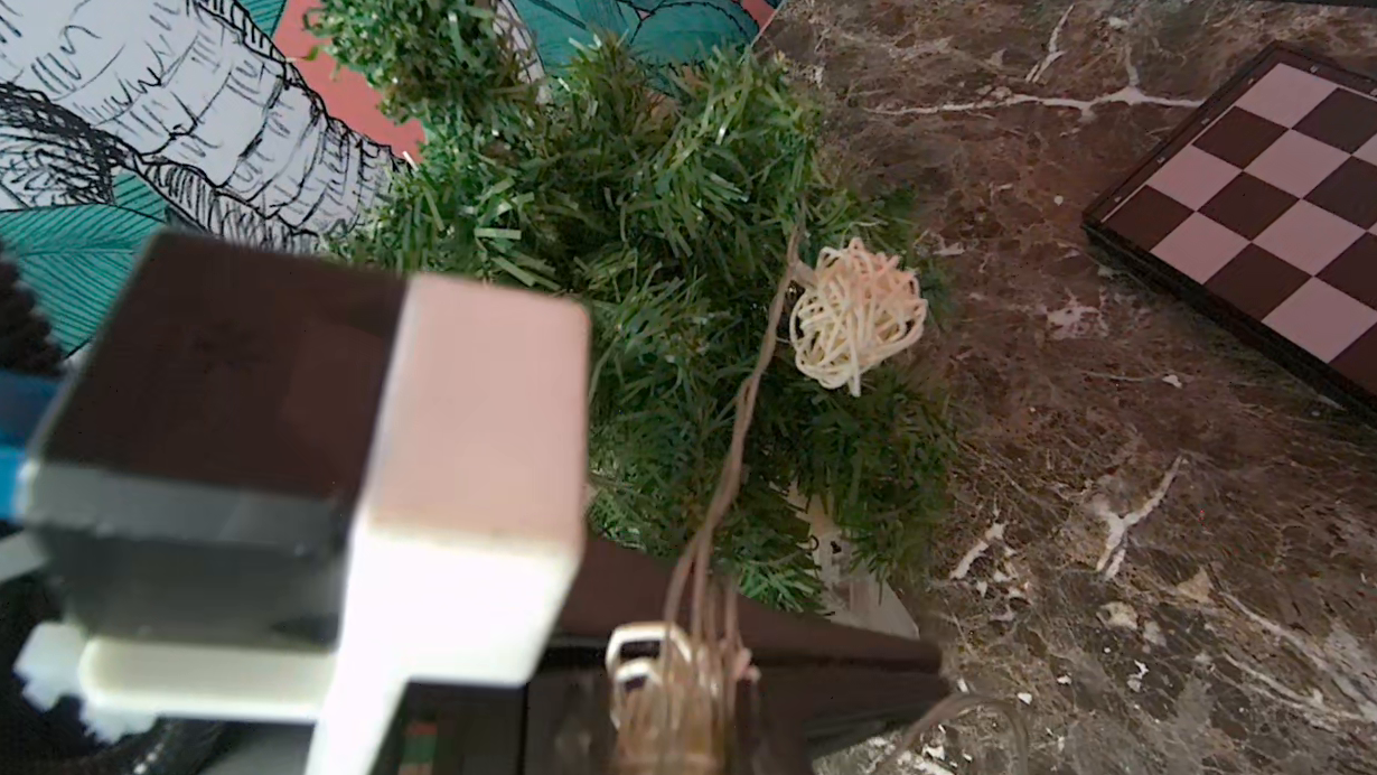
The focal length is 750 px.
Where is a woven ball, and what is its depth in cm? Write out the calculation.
Location: (856, 310)
Opposite edges: (794, 360), (899, 263)
Span in the image = sqrt((899 - 794)^2 + (360 - 263)^2) = 143 px
True span ≈ 3.7 cm
Depth = focal length * true span / span in the image = 750 * 3.7 / 143 = 19.4 cm
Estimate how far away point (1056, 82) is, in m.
0.541
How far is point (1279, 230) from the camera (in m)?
0.389
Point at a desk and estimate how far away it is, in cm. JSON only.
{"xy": [1226, 657], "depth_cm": 34.0}
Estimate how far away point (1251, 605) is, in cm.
34.4
